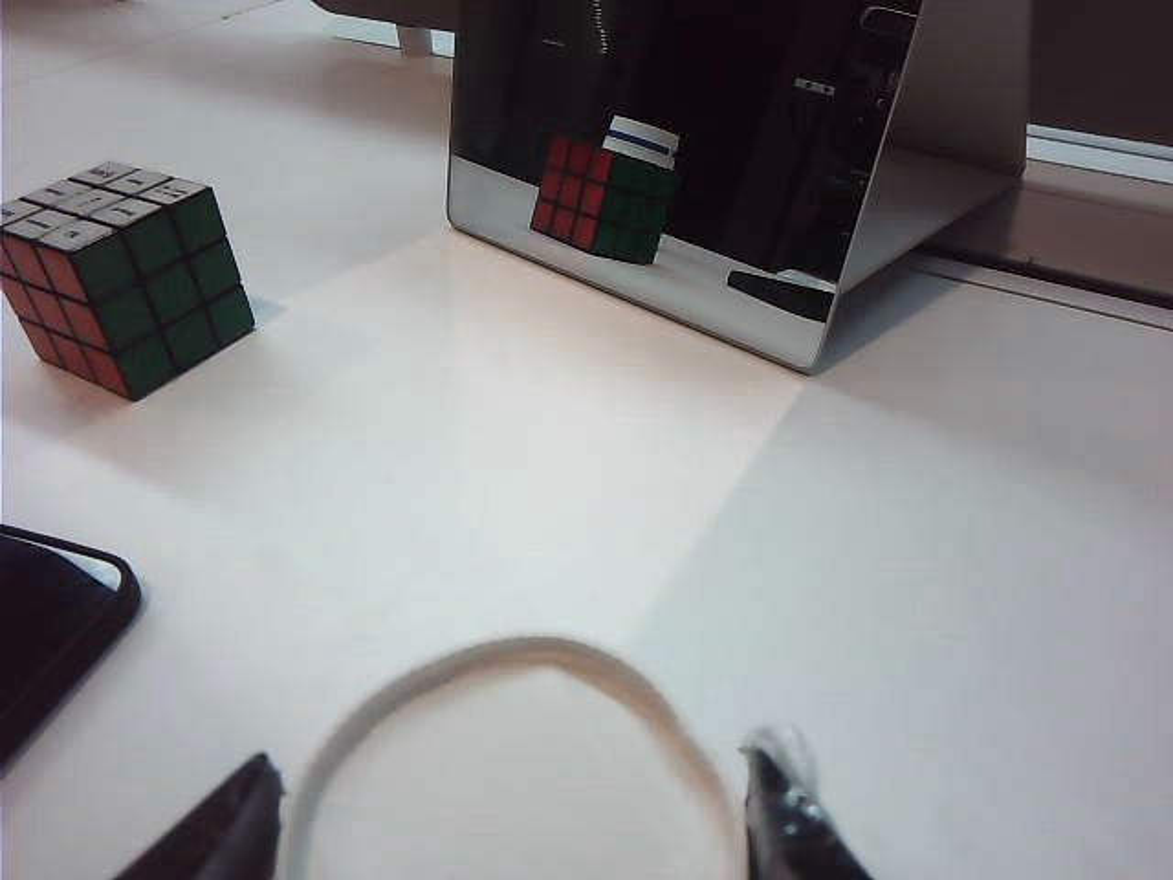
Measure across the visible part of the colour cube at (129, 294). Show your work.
True size ≈ 8.2 cm
Edges: (80, 172), (164, 382)
Apparent size = √((164 − 80)² + (382 − 172)²) = 226 px
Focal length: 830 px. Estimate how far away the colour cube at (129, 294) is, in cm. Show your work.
Distance from the camera = focal length × true size ÷ apparent size = 830 × 8.2 ÷ 226 = 30.1 cm
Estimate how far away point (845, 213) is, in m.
0.28
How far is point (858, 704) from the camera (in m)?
0.20
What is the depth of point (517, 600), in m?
0.23
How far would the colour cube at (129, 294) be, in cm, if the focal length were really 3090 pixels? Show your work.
Distance from the camera = focal length × true size ÷ apparent size = 3090 × 8.2 ÷ 226 = 112.1 cm
